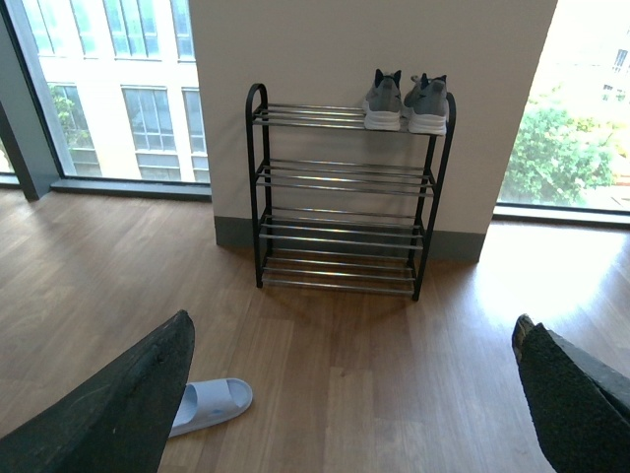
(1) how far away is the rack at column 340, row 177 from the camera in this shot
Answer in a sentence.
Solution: The camera is 120.0 cm from the rack at column 340, row 177.
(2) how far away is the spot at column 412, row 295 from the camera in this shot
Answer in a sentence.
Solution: The camera is 108.4 cm from the spot at column 412, row 295.
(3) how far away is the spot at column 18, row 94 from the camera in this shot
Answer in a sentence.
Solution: The camera is 151.5 cm from the spot at column 18, row 94.
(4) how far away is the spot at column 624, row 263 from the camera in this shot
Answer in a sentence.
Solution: The camera is 120.7 cm from the spot at column 624, row 263.
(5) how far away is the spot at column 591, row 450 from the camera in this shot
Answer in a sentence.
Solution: The camera is 7.4 cm from the spot at column 591, row 450.
